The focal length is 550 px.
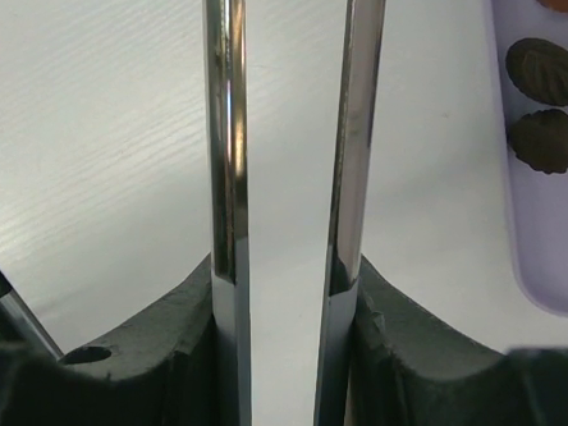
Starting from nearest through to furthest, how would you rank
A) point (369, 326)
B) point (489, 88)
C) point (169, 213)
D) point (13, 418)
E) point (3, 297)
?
point (13, 418) < point (369, 326) < point (489, 88) < point (169, 213) < point (3, 297)

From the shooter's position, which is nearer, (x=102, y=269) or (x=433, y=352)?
(x=433, y=352)

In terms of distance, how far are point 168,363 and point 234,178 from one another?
0.031 metres

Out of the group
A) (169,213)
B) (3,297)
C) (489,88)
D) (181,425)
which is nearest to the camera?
(181,425)

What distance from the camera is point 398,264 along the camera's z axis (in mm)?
288

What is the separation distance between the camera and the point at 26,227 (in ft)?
0.980

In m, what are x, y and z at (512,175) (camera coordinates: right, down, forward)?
(0.108, -0.018, 0.260)

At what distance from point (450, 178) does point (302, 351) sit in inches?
5.05

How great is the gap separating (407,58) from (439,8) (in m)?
0.025

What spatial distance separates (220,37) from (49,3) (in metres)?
0.206

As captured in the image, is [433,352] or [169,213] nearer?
[433,352]

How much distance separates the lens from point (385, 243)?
28.4cm

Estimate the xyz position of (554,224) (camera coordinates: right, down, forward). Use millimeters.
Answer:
(133, 6, 269)

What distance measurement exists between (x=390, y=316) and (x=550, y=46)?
0.186m

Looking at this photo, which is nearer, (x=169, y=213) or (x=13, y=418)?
(x=13, y=418)

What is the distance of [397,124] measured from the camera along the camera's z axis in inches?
10.15

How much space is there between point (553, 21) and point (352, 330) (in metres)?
0.200

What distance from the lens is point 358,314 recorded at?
94 millimetres

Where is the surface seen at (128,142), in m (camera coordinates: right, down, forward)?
(-0.077, -0.035, 0.273)

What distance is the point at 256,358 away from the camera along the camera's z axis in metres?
0.322

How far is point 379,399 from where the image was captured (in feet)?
0.216

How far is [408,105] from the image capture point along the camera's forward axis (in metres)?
0.254

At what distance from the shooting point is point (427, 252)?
0.284 meters
